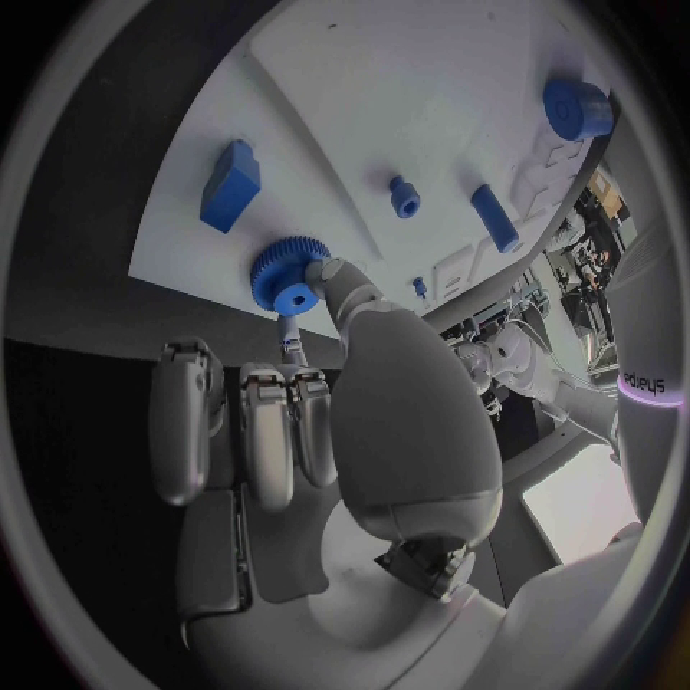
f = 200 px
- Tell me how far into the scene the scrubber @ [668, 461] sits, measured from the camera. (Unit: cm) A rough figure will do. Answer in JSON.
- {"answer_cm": null}
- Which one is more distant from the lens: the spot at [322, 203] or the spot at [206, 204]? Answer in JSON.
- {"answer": "spot at [322, 203]"}
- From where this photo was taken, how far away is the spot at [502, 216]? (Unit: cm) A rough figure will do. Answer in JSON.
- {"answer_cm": 9}
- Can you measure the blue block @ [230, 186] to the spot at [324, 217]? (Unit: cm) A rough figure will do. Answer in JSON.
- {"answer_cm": 6}
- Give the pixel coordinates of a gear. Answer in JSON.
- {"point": [293, 278]}
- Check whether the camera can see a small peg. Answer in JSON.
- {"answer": true}
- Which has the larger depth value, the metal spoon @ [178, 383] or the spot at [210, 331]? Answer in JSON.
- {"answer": null}
